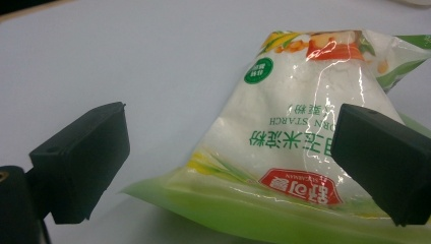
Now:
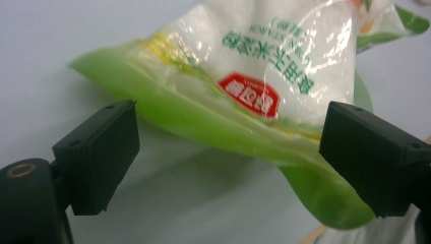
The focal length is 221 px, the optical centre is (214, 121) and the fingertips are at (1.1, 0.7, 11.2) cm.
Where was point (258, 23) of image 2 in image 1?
[276, 116]
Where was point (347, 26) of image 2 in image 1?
[362, 81]
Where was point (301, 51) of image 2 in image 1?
[330, 124]
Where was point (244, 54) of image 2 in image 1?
[275, 147]
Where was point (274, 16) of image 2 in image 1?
[289, 104]
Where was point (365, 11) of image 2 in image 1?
[371, 56]
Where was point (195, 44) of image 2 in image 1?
[226, 150]
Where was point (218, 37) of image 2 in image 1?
[244, 139]
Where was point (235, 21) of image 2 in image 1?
[254, 121]
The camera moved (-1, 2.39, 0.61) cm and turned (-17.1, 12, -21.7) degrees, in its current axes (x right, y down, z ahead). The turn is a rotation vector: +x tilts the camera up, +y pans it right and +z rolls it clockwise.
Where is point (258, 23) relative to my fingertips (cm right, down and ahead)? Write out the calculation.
Same point in image 1: (276, 116)
Lens distortion: small
With the camera's turn undone = (276, 116) rotated by (17.1, -12, 21.7) degrees = (240, 66)
Parallax in y = 66 − 23 = 43 px
Pixels from centre = 66 − 121 = -55 px
Depth = (focal length × move down − pixels from centre × move ahead) ÷ parallax = (221 × 2.39 − (-55) × 0.61) ÷ 43 = (528.19 − (-33.55)) ÷ 43 = 561.74 ÷ 43 = 13.1 cm
Right of the camera = (x − centre x) × depth ÷ focal length = (258 − 214) × 13.1 ÷ 221 = 2.6 cm
Down from the camera = (y − centre y) × depth ÷ focal length = (23 − 121) × 13.1 ÷ 221 = -5.8 cm
From the fingertips = (right, down, depth) − fingertips = (2.6, -5.8, 13.1) − (1.1, 0.7, 11.2) = (1.5, -6.5, 1.9) cm
Is that point where the fingertips would close? no
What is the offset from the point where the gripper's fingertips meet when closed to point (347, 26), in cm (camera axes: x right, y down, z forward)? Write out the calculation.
Same point in image 1: (362, 81)
Lens distortion: small
With the camera's turn undone = (362, 81) rotated by (17.1, -12, 21.7) degrees = (325, 66)
Parallax in y = 66 − 26 = 40 px
Pixels from centre = 66 − 121 = -55 px
Depth = (focal length × move down − pixels from centre × move ahead) ÷ parallax = (221 × 2.39 − (-55) × 0.61) ÷ 40 = (528.19 − (-33.55)) ÷ 40 = 561.74 ÷ 40 = 14.0 cm
Right of the camera = (x − centre x) × depth ÷ focal length = (347 − 214) × 14.0 ÷ 221 = 8.4 cm
Down from the camera = (y − centre y) × depth ÷ focal length = (26 − 121) × 14.0 ÷ 221 = -6.0 cm
From the fingertips = (right, down, depth) − fingertips = (8.4, -6.0, 14.0) − (1.1, 0.7, 11.2) = (7.3, -6.7, 2.8) cm
Is that point where the fingertips would close? no
